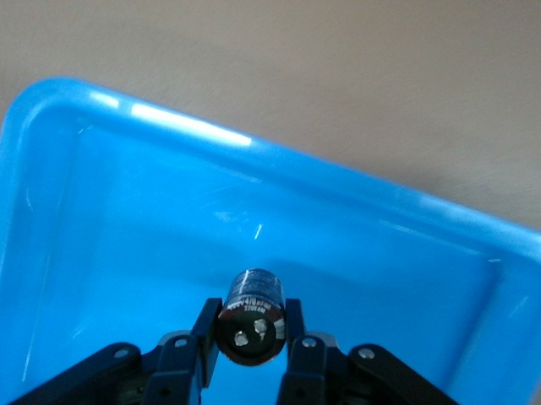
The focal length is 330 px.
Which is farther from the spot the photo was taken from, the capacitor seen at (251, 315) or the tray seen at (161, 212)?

That's the tray.

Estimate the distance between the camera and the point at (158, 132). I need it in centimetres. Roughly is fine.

I'd say 18 cm.

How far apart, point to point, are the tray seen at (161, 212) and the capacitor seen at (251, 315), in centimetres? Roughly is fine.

My estimate is 11 cm.

